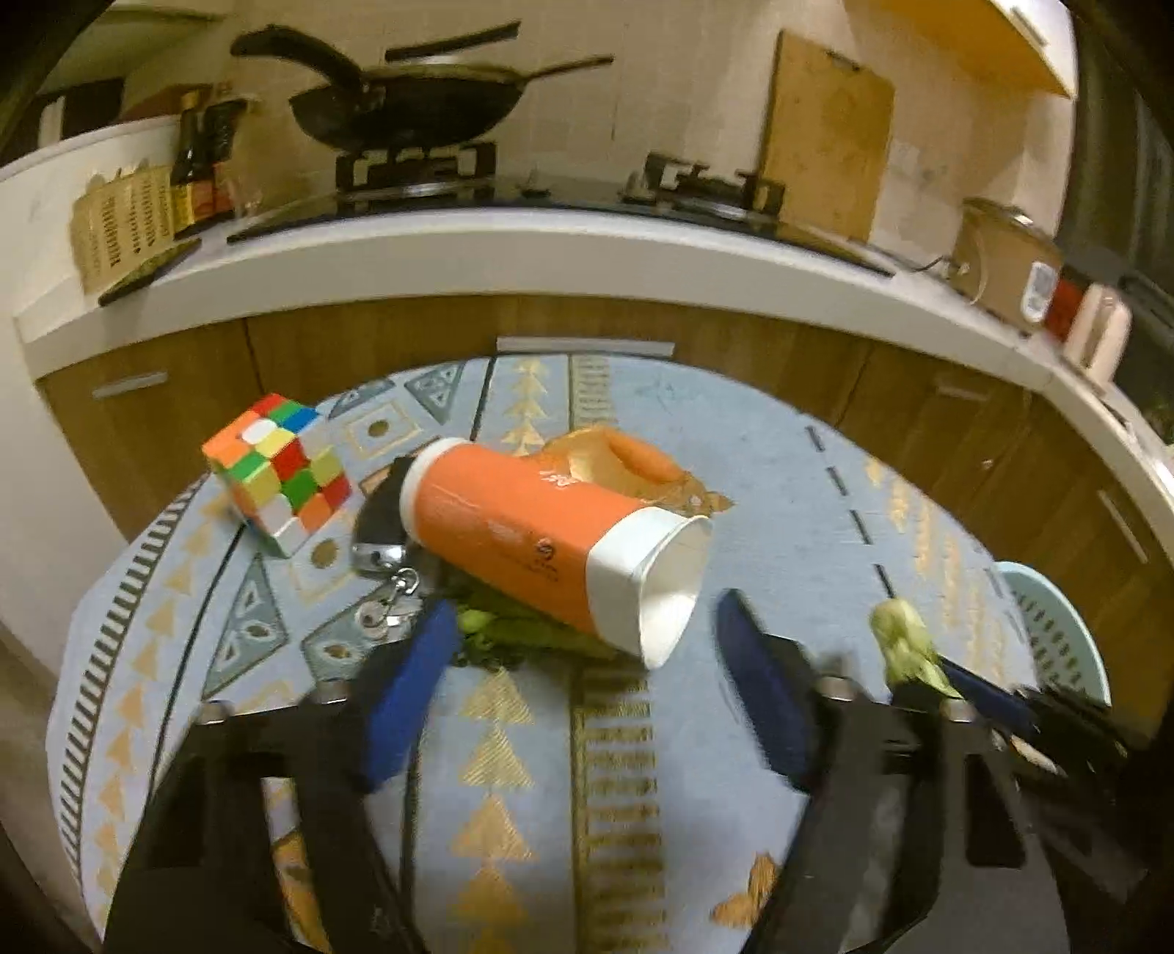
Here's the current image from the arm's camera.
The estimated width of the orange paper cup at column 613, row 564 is 47 millimeters.
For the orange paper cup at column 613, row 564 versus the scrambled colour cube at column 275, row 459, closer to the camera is the orange paper cup.
